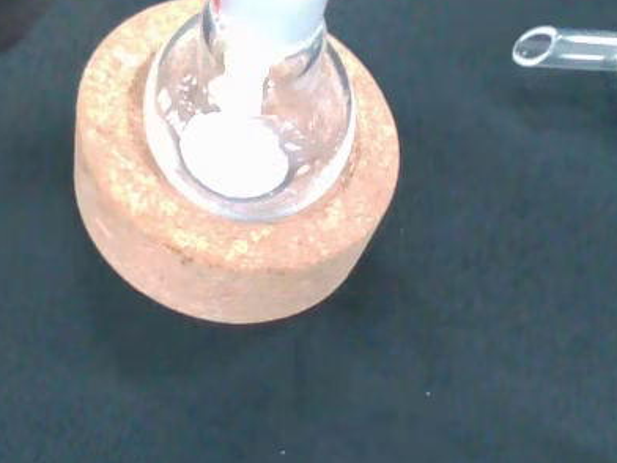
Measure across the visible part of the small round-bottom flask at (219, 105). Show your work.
Real span ≈ 4.9 cm
Opposite edges: (145, 105), (353, 105)
Apparent span = 353 − 145 = 208 px
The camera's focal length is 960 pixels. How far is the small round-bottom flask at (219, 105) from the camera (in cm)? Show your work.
Depth = focal length × real span ÷ apparent span = 960 × 4.9 ÷ 208 = 22.6 cm
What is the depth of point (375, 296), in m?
0.258
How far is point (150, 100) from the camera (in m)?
0.220
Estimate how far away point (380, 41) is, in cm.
29.2
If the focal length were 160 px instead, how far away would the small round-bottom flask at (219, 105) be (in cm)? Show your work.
Depth = focal length × real span ÷ apparent span = 160 × 4.9 ÷ 208 = 3.8 cm
